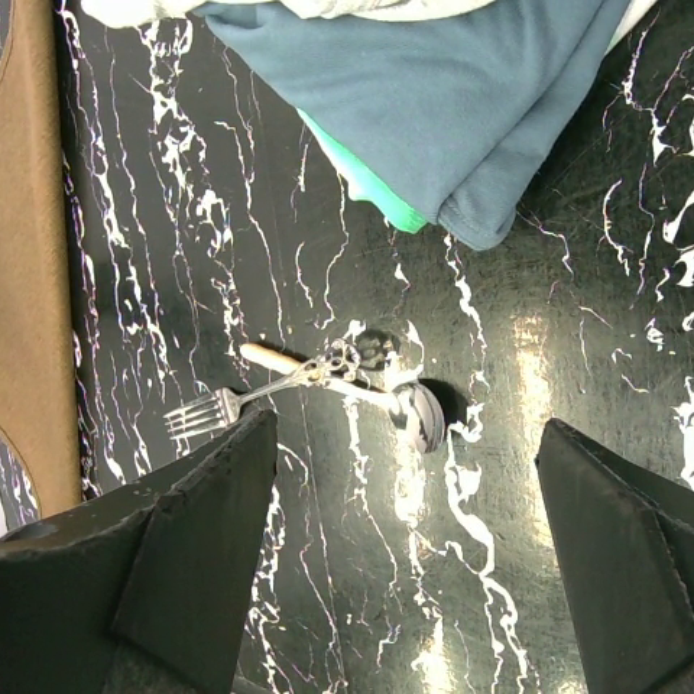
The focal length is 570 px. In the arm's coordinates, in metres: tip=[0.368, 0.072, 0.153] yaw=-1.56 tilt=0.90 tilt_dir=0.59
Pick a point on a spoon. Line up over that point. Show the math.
Spoon: pixel (412, 408)
Going straight down, the gripper lands at: (577, 355)
Gap right in the picture ≈ -0.079 m
Gap up in the picture ≈ -0.032 m
Picture right, in the arm's axes = (cos(yaw), sin(yaw)) = (cos(-1.56), sin(-1.56)) = (0.011, -1.000)
Picture up, in the arm's axes = (-sin(yaw), cos(yaw)) = (1.000, 0.011)
Move = gap right · picture right + gap up · picture up = -0.079 · (0.011, -1.000) + (-0.032) · (1.000, 0.011) = (-0.033, 0.079) m
Goal = tip + move = (0.368, 0.072) + (-0.033, 0.079) = (0.335, 0.151) m
Length of the move = √((-0.033)² + 0.079²) = 0.086 m
Lined up to begin with (within 0.02 m)? 0.086 ≥ 0.02, so no
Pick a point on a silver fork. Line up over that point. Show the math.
Silver fork: pixel (214, 411)
Going straight down, the gripper lands at: (577, 355)
Gap right in the picture ≈ -0.275 m
Gap up in the picture ≈ -0.066 m
Picture right, in the arm's axes = (cos(yaw), sin(yaw)) = (cos(-1.56), sin(-1.56)) = (0.011, -1.000)
Picture up, in the arm's axes = (-sin(yaw), cos(yaw)) = (1.000, 0.011)
Move = gap right · picture right + gap up · picture up = -0.275 · (0.011, -1.000) + (-0.066) · (1.000, 0.011) = (-0.069, 0.274) m
Goal = tip + move = (0.368, 0.072) + (-0.069, 0.274) = (0.299, 0.346) m
Length of the move = √((-0.069)² + 0.274²) = 0.283 m
Lined up to begin with (within 0.02 m)? 0.283 ≥ 0.02, so no
